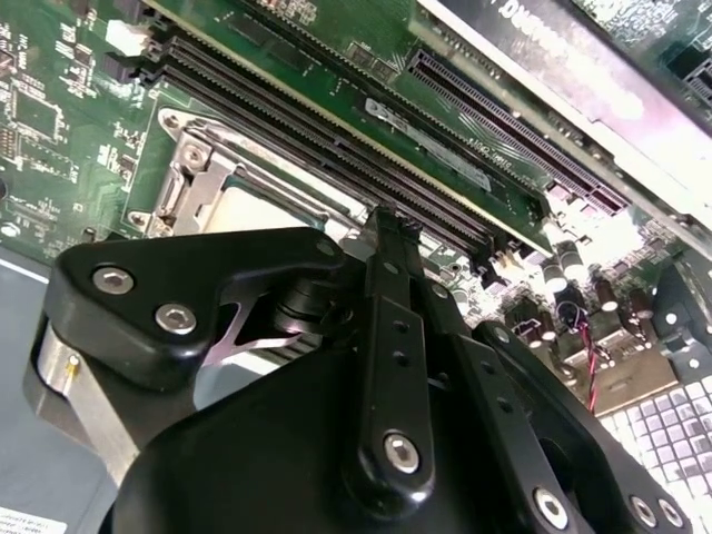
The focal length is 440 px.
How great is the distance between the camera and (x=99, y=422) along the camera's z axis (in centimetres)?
6.9

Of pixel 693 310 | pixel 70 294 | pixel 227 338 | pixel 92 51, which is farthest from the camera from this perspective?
pixel 693 310

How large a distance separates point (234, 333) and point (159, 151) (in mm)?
103

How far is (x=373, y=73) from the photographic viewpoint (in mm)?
138

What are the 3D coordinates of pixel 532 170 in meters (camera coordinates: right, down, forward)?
(0.062, -0.033, 0.154)

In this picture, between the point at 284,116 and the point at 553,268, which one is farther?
the point at 553,268

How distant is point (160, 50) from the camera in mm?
128

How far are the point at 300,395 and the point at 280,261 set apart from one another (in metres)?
0.04

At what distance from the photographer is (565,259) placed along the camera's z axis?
0.577ft

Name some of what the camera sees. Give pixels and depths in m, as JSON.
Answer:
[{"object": "cover", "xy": [184, 195], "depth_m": 0.173}]

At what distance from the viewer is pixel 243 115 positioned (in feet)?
0.49

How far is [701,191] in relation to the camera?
76 millimetres

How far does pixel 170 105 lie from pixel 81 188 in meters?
0.06

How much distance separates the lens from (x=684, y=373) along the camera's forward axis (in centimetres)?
16.9

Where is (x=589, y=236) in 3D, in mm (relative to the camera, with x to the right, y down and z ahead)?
(91, -11, 171)

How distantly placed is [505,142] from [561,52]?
86mm

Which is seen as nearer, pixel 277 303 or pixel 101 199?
pixel 277 303

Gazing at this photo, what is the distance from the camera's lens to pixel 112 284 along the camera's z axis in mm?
72
